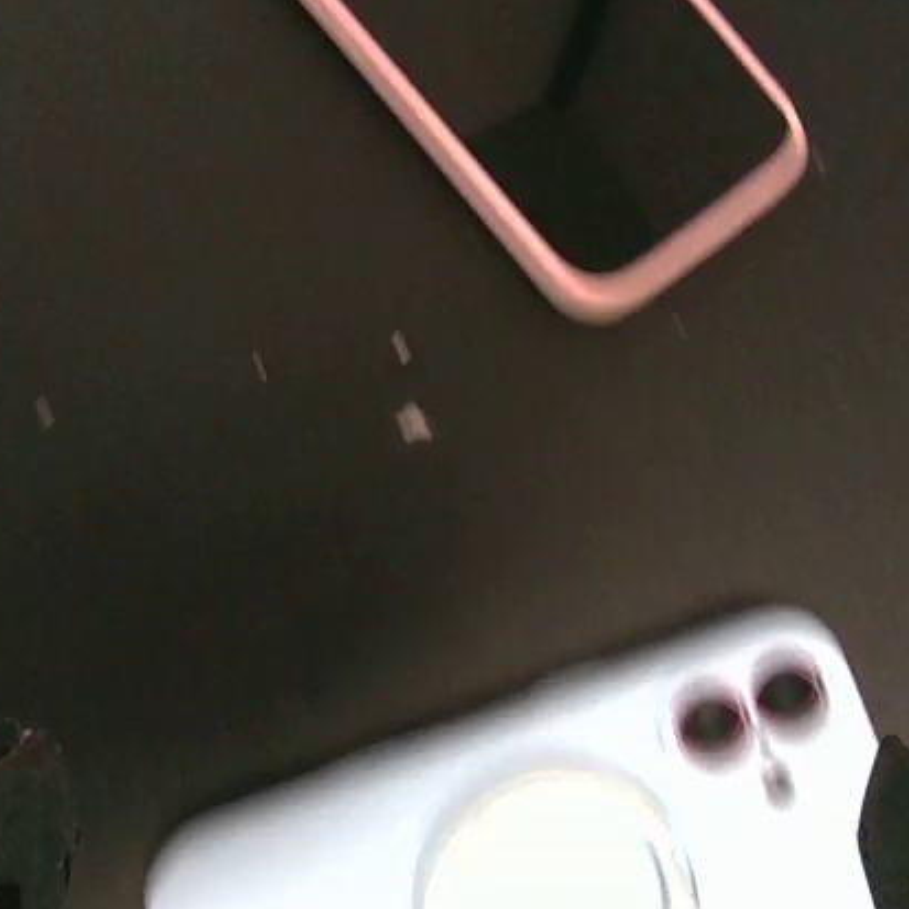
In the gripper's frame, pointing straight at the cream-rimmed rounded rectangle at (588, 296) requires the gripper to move up.
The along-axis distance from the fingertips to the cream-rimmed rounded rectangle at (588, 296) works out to 12.0 centimetres.
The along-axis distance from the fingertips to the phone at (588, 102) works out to 14.7 centimetres.
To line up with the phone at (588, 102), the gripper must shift right.
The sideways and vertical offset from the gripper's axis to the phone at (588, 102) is 2.6 centimetres right and 6.7 centimetres up.
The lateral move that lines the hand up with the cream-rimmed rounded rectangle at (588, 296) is 2.6 centimetres right.
